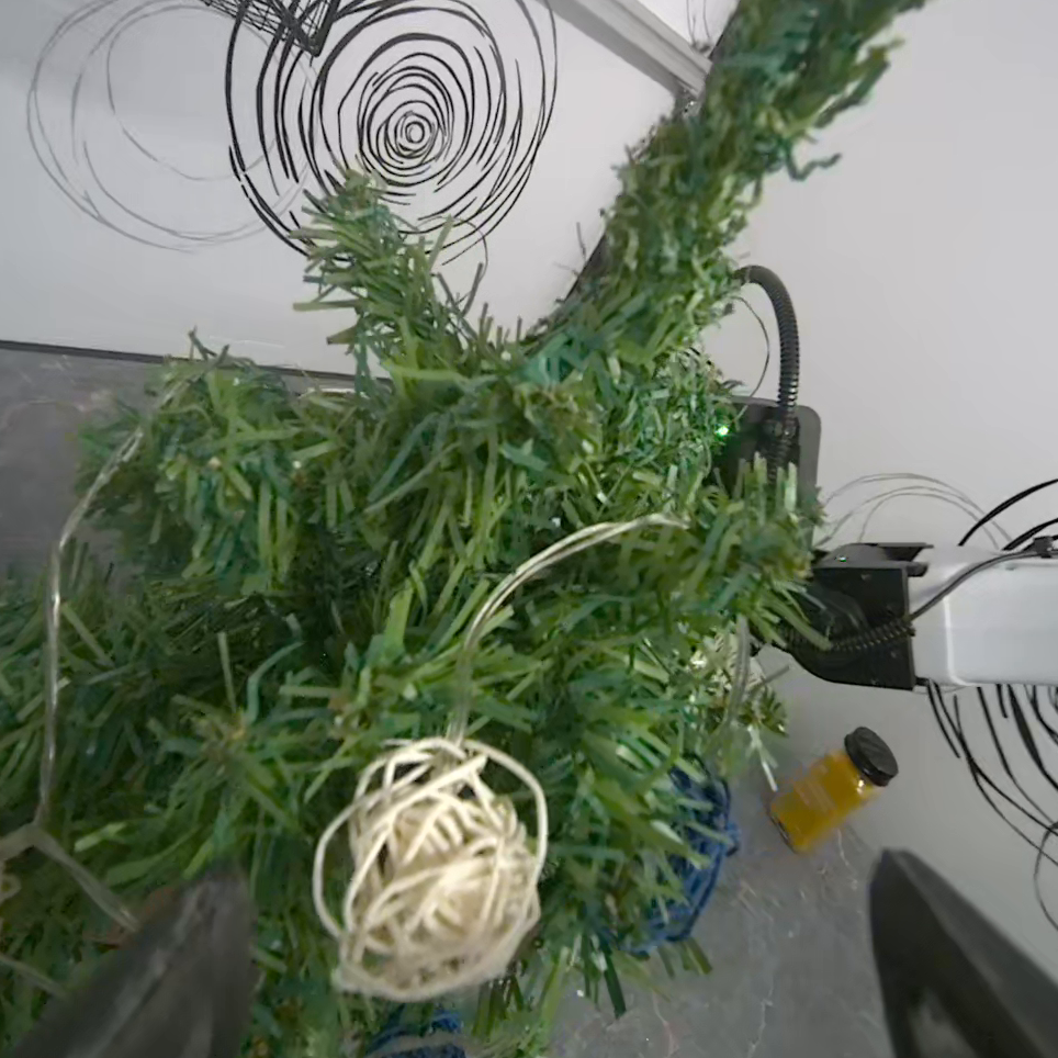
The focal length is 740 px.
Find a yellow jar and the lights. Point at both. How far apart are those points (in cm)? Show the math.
Yellow jar: pixel (835, 783), depth ≈ 59.1 cm
Lights: pixel (434, 876), depth ≈ 10.7 cm
Difference across the image ≈ 30.5 cm
Depth difference = 59.1 - 10.7 = 48.4 cm
Total distance = √(difference across the image² + depth difference²) = √(30.5² + 48.4²) = 57.2 cm
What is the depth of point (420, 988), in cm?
10.3
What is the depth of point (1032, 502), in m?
0.645
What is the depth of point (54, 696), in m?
0.155
